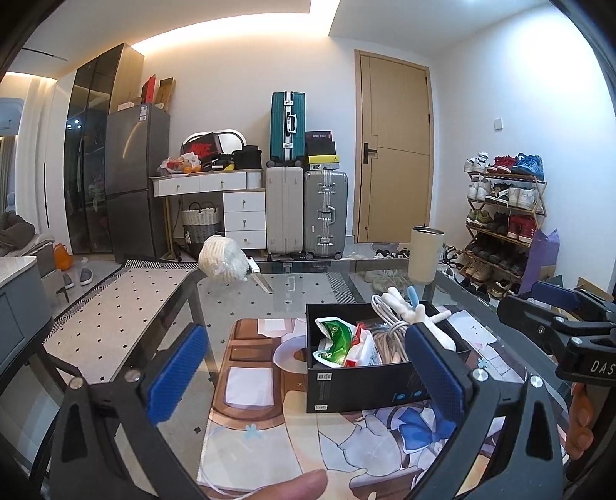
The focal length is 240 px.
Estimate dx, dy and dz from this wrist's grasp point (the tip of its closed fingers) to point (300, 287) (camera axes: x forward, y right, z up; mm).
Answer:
(380, -12, -34)

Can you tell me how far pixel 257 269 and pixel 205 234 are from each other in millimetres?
1490

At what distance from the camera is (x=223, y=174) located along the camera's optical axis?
5.485 feet

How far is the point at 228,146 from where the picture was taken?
1.945 metres

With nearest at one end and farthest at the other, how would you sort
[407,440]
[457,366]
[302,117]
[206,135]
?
1. [457,366]
2. [407,440]
3. [302,117]
4. [206,135]

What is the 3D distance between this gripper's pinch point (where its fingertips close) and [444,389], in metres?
0.084

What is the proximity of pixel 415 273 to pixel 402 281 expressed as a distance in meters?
0.041

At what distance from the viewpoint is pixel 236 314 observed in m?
0.399

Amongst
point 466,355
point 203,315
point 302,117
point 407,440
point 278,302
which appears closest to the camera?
point 407,440

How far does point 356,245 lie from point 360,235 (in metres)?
0.180

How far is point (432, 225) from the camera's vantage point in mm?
2425

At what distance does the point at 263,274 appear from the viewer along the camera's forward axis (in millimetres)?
572

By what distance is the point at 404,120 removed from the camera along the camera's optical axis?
2058mm

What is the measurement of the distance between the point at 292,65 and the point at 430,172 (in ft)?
6.082

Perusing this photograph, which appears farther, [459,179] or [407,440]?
[459,179]

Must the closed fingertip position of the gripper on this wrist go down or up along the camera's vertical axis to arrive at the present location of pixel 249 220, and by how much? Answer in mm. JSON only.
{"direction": "up", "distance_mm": 312}

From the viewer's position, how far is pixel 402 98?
196.7 centimetres

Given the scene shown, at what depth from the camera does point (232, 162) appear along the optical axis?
1.735 m

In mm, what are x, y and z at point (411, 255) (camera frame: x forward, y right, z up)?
(521, 247, 1)

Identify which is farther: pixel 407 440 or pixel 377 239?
pixel 377 239

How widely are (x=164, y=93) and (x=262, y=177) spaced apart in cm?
151.8

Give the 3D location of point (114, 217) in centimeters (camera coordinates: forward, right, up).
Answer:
(159.1, -172.1, 34.0)

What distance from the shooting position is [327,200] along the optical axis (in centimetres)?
178.9

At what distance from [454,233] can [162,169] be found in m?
2.782

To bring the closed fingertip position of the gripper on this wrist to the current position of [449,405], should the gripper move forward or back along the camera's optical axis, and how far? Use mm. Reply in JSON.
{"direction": "back", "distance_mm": 73}

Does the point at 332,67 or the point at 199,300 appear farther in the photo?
the point at 332,67

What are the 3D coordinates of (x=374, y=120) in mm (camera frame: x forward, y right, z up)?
(2042, 685, 1370)
